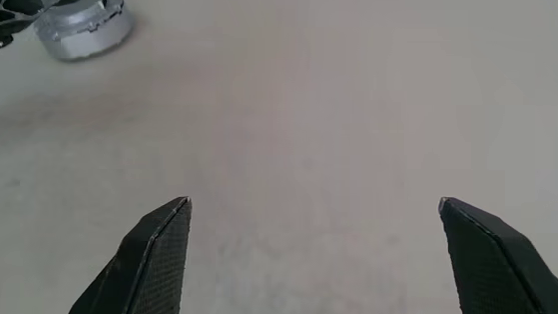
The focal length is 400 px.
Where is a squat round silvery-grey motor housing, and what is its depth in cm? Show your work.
Location: (84, 23)
Opposite edges: (42, 42), (128, 12)
Size in pixels = sqrt((128 - 42)**2 + (42 - 12)**2) = 91 px
Physical size ~ 8.7 cm
Distance = focal length * physical size / size in pixels = 400 * 8.7 / 91 = 38.2 cm
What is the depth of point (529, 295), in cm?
6.8
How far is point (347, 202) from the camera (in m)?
0.209
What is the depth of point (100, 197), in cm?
24.7
